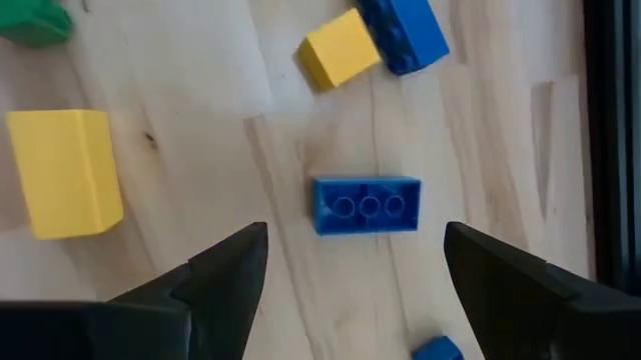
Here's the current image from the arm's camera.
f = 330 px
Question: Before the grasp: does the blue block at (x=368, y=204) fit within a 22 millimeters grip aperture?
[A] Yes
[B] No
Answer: B

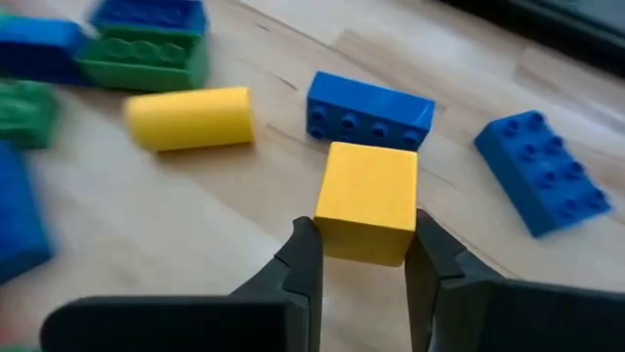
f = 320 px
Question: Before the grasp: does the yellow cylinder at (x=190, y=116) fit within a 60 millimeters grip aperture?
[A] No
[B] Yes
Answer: B

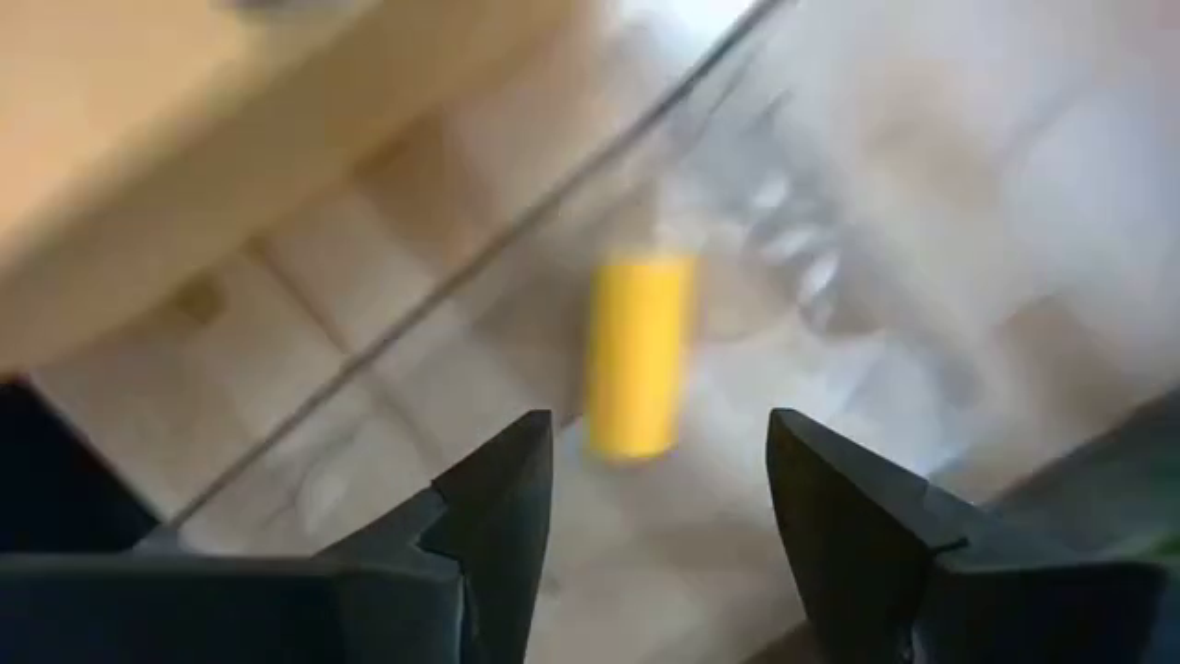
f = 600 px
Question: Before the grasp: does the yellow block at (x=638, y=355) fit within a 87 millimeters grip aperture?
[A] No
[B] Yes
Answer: B

